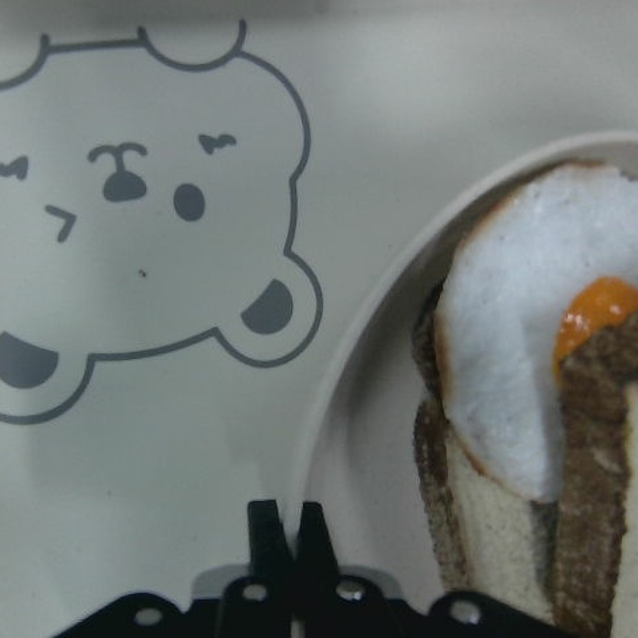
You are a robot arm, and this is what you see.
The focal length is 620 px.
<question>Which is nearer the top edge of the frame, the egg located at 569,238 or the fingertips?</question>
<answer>The egg located at 569,238</answer>
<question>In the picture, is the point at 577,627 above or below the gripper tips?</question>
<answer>Below</answer>
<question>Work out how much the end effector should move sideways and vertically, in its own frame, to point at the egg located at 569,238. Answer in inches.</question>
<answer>Right: 2.9 inches, then up: 3.1 inches</answer>
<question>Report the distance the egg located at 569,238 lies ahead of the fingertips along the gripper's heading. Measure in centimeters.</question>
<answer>0.9 centimeters</answer>
